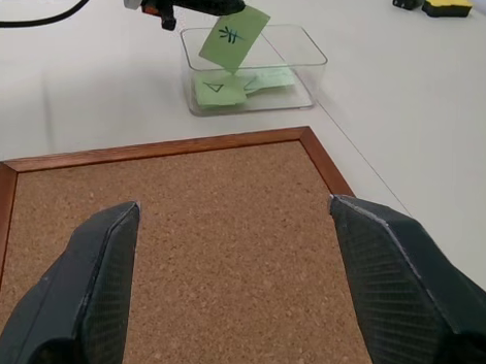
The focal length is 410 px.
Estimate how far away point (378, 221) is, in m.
0.078
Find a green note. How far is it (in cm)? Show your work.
Position in the image: (228, 44)
Edge pixels: (216, 63), (252, 7)
Span in the image = √((252 - 216)² + (63 - 7)²) = 67 px
Physical span ≈ 7.2 cm
Depth = focal length × physical span / span in the image = 410 × 7.2 / 67 = 44.1 cm
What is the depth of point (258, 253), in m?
0.292
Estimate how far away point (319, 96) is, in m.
0.468
